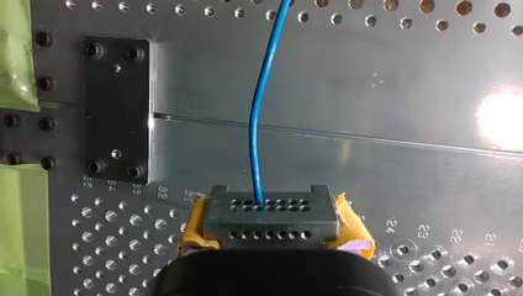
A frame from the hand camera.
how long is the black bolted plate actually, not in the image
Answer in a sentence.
My estimate is 10cm.
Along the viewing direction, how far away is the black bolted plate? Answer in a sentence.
I'd say 26cm.
